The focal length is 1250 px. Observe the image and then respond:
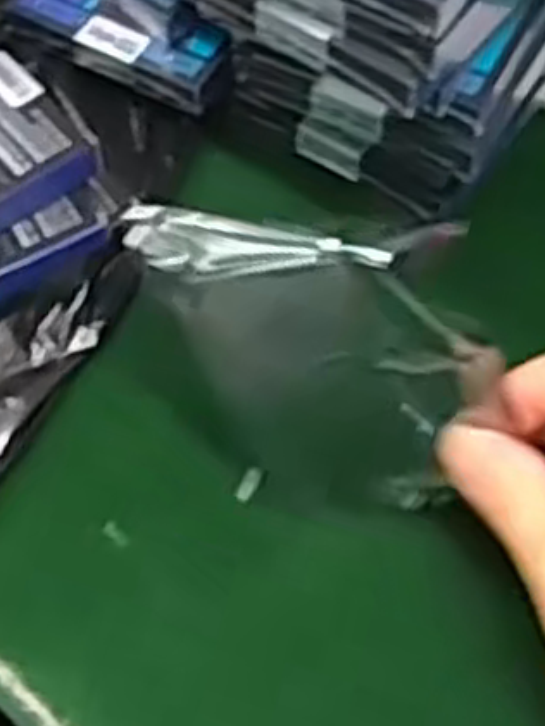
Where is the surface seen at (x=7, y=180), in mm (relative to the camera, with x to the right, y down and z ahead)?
(-90, -62, 421)

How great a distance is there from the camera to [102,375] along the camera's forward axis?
43.8 centimetres

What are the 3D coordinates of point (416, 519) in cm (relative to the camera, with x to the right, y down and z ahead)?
(4.3, 4.7, 40.6)

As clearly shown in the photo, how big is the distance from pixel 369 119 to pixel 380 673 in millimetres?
186

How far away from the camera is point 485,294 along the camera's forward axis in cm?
53.6

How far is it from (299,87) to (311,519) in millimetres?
158

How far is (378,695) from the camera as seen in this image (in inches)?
15.17

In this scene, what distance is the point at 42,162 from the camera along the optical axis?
16.77 inches

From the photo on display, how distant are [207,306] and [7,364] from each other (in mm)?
79

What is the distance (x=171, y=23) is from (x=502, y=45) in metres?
0.127

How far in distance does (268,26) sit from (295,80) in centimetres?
5.4

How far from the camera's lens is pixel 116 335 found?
1.454 feet

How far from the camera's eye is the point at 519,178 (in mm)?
518

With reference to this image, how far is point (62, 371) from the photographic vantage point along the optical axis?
437 mm

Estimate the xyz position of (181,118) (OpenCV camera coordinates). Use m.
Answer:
(-0.035, -0.097, 0.490)

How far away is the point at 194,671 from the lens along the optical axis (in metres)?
0.388

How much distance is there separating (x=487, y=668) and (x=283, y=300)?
0.395 feet

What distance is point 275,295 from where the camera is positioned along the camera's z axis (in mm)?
398
